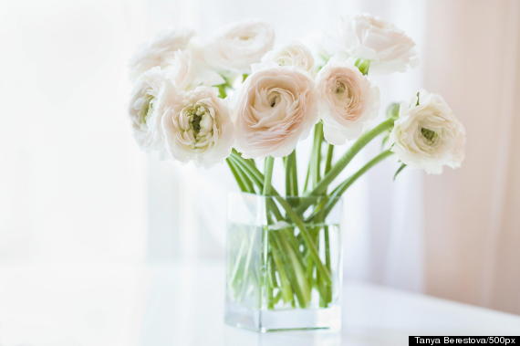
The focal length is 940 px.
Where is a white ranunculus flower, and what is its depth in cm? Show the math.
Position in the image: (274, 111)
Endpoints: (248, 156), (297, 69)
Apparent size = sqrt((297 - 248)^2 + (156 - 69)^2) = 100 px
Real size ≈ 7.8 cm
Depth = focal length * real size / apparent size = 940 * 7.8 / 100 = 73.3 cm
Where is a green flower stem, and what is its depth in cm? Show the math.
Position in the image: (290, 215)
Endpoints: (236, 152), (329, 279)
Apparent size = sqrt((329 - 236)^2 + (279 - 152)^2) = 157 px
Real size ≈ 13.8 cm
Depth = focal length * real size / apparent size = 940 * 13.8 / 157 = 82.6 cm
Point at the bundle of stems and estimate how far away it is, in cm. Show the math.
Position in the image: (301, 217)
Endpoints: (274, 307), (321, 124)
Apparent size = sqrt((321 - 274)^2 + (307 - 124)^2) = 189 px
Real size ≈ 16.8 cm
Depth = focal length * real size / apparent size = 940 * 16.8 / 189 = 83.6 cm
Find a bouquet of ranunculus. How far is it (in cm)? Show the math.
Position in the image: (272, 122)
Endpoints: (135, 84), (455, 166)
Apparent size = sqrt((455 - 135)^2 + (166 - 84)^2) = 330 px
Real size ≈ 27.8 cm
Depth = focal length * real size / apparent size = 940 * 27.8 / 330 = 79.2 cm
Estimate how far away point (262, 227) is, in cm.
83.2
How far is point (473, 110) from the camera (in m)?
1.08
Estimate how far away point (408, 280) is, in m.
1.11
